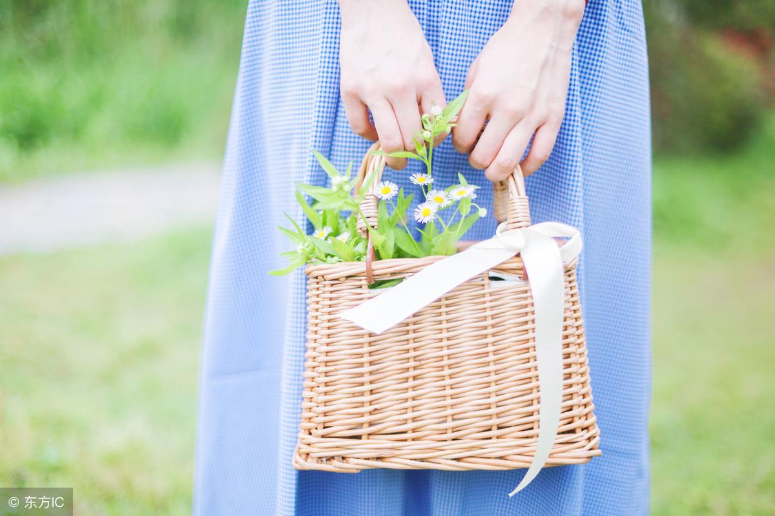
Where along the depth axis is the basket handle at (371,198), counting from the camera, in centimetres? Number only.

70.2

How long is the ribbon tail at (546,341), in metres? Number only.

0.191

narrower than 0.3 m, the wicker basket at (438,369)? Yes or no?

Yes.

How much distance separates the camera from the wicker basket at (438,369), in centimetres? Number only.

68.8

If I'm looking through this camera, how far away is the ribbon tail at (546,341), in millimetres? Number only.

690

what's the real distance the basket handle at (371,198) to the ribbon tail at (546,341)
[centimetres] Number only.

17.7

